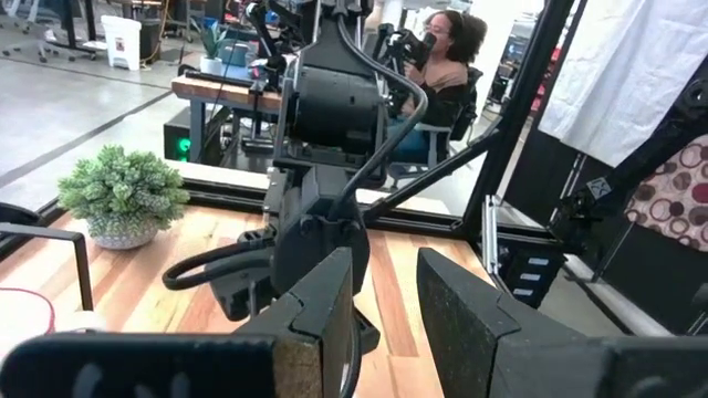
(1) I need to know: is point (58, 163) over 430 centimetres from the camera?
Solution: Nope.
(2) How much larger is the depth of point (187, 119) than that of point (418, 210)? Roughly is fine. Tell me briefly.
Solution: With point (418, 210) set to zero depth, point (187, 119) sits at 146 centimetres.
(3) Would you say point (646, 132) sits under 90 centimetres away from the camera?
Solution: Nope.
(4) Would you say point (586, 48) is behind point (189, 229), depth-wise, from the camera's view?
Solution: Yep.
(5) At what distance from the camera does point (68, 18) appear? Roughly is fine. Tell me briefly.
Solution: The estimated depth of point (68, 18) from the camera is 469 centimetres.
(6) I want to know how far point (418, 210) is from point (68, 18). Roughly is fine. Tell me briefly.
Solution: The distance from point (418, 210) to point (68, 18) is 607 centimetres.
